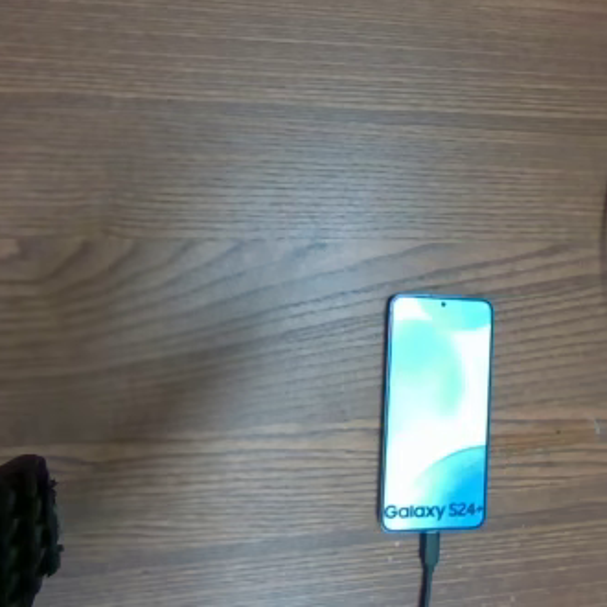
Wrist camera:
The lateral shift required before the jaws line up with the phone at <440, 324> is 64 millimetres right.
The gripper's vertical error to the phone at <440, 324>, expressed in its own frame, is 136 millimetres down.
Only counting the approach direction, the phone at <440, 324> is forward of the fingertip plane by 281 millimetres.
